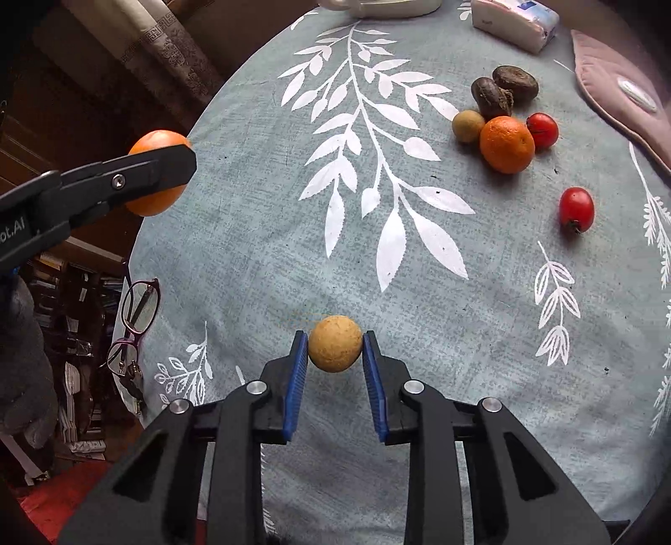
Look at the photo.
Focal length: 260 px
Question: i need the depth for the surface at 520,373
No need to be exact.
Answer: 4 inches

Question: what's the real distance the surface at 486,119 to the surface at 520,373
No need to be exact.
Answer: 7 inches

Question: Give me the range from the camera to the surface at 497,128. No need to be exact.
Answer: 5 inches

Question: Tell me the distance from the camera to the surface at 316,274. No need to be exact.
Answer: 7 inches

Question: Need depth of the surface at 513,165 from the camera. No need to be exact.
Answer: 5 inches

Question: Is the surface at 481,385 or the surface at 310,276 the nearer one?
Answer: the surface at 481,385

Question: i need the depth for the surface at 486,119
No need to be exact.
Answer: 5 inches

